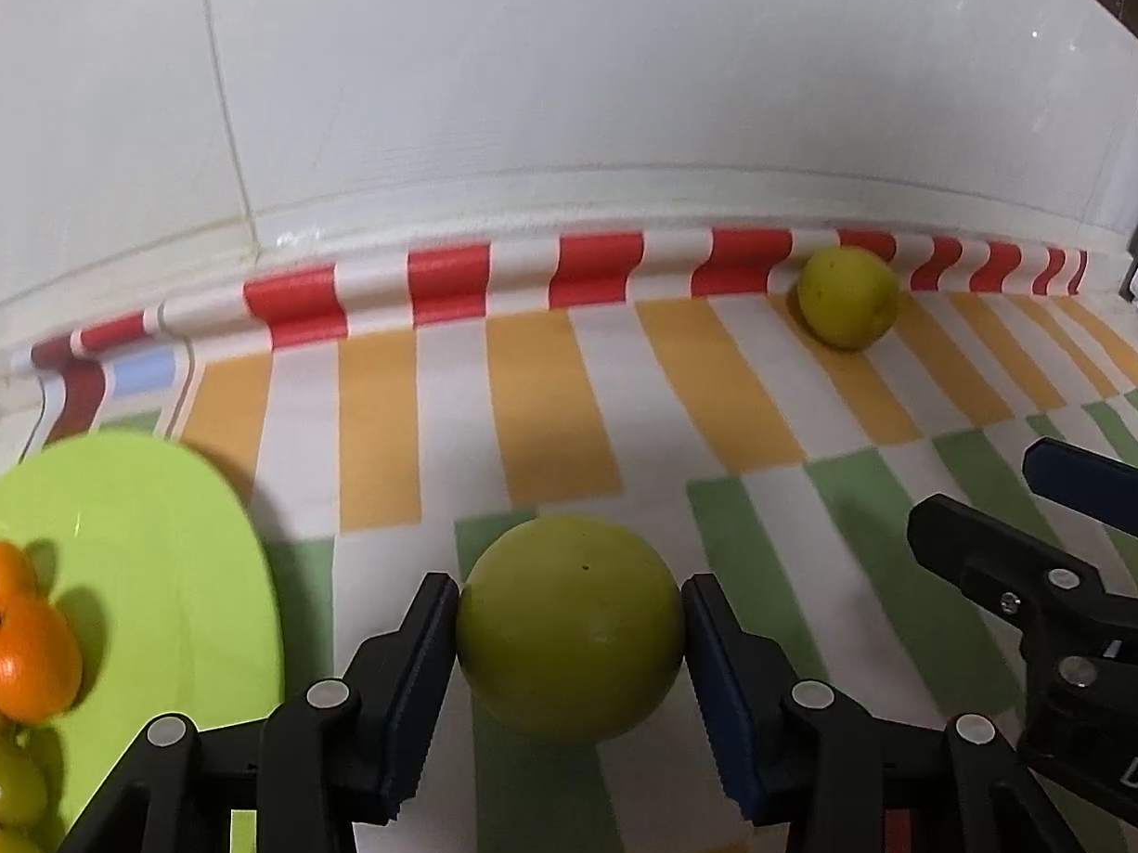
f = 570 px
the green plate depth (from camera) (meters)	0.15
width of the large green fruit at <567, 616> (meters)	0.04
sensor-to-large green fruit at <567, 616> distance (meters)	0.09
